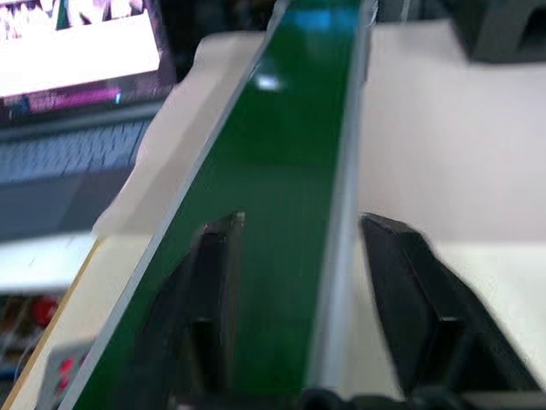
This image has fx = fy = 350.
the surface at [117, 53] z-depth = 0.450 meters
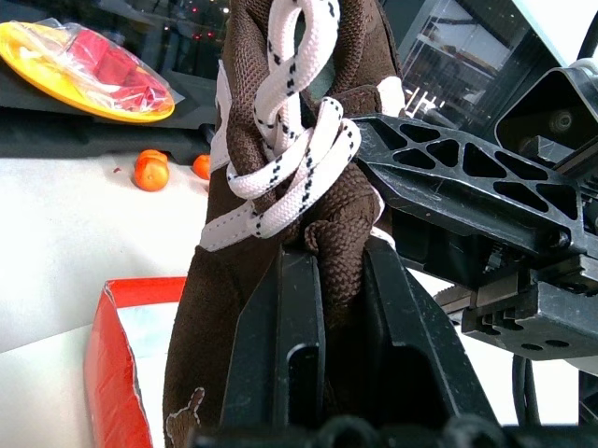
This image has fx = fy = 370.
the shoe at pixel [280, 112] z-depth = 0.079 meters
